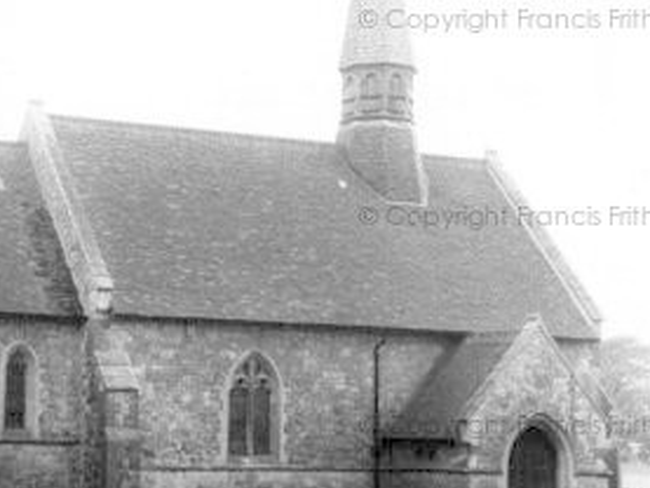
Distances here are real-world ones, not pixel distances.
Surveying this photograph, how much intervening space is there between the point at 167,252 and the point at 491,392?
7.53 m

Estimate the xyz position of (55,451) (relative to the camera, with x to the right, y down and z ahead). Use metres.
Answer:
(-5.53, 4.27, 29.67)

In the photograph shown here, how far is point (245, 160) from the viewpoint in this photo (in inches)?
1429

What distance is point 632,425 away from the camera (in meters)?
33.5

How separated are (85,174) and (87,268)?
3532mm

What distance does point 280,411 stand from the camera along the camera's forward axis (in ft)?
104

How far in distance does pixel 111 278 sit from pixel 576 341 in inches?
471

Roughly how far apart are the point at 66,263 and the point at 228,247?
379 cm

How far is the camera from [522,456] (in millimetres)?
32311

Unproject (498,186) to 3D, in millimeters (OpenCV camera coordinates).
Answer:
(4620, -1543, 39547)

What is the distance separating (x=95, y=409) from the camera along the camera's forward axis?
96.6 ft

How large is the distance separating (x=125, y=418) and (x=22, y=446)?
2320 millimetres

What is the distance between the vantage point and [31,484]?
2927 centimetres

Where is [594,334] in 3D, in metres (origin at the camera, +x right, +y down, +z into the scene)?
(6.46, 2.17, 35.83)

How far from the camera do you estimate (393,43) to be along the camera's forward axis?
38.1m

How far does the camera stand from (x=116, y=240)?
31274 mm

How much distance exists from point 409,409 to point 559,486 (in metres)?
3.63

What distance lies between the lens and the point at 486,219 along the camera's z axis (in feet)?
126
